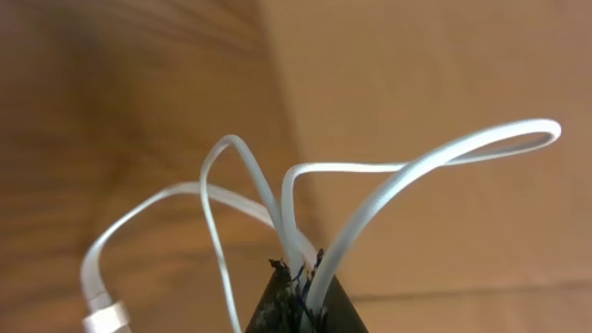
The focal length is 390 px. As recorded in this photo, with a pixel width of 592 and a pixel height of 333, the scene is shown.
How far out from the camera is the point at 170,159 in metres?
0.280

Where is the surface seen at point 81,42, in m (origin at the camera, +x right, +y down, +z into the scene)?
(-0.144, -0.084, 0.256)

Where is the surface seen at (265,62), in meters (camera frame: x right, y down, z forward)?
(-0.031, -0.105, 0.390)

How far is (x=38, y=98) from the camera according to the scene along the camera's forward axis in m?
0.226

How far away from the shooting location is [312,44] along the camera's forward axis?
0.361 metres

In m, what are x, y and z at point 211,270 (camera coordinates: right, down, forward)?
(-0.061, 0.075, 0.280)

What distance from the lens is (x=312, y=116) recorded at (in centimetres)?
36.7

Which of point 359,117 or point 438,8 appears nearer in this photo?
point 438,8

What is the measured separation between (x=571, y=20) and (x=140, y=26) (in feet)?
0.961

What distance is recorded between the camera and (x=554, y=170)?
24.3 centimetres

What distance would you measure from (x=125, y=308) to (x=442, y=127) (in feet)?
0.807

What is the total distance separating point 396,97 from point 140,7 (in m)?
0.215

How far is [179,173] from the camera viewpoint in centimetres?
28.2

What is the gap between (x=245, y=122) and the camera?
347 millimetres

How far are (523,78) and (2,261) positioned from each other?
12.51 inches

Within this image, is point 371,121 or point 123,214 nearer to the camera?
point 123,214

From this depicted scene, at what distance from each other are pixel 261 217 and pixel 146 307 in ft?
0.380

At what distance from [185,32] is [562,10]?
0.274 meters

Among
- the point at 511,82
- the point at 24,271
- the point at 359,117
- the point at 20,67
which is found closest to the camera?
the point at 24,271

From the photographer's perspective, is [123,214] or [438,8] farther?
[438,8]

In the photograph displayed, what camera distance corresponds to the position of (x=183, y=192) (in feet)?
0.921

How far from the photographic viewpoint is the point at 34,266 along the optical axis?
0.202 metres

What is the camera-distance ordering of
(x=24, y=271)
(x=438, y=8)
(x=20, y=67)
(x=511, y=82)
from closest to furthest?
(x=24, y=271) < (x=20, y=67) < (x=511, y=82) < (x=438, y=8)
